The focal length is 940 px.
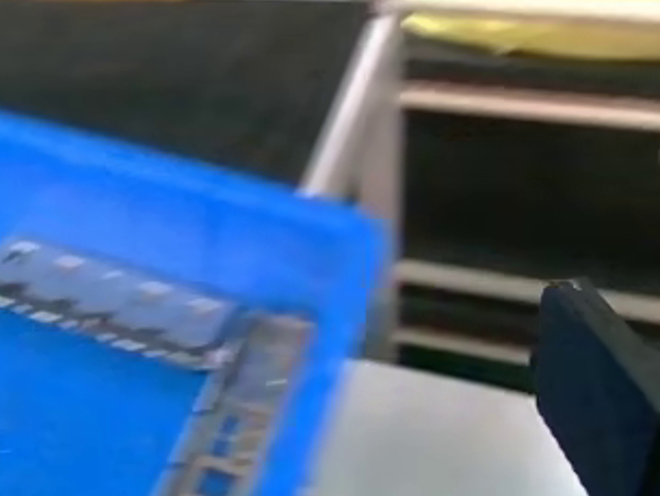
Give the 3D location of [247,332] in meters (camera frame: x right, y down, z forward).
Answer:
(-0.036, 0.036, 0.402)

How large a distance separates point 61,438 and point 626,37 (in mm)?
803

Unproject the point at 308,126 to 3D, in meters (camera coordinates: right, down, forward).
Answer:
(-0.015, -0.072, 0.565)

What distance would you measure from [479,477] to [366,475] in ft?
0.24

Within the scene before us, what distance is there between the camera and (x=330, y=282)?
389mm

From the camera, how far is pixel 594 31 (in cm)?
100.8

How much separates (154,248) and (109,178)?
0.04 metres

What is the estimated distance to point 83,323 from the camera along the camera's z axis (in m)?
0.41

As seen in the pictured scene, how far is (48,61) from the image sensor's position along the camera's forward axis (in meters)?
0.64

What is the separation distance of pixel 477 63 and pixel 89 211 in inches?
27.89

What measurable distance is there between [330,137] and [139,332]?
19.4cm

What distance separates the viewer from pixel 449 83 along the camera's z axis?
3.422 ft

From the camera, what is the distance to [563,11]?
971 millimetres

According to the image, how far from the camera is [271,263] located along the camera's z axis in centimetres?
39.5

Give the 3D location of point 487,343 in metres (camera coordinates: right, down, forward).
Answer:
(0.200, 0.125, 1.279)

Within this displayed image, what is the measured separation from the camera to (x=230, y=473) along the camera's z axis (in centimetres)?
35.0

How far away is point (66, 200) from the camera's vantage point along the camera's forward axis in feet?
1.36
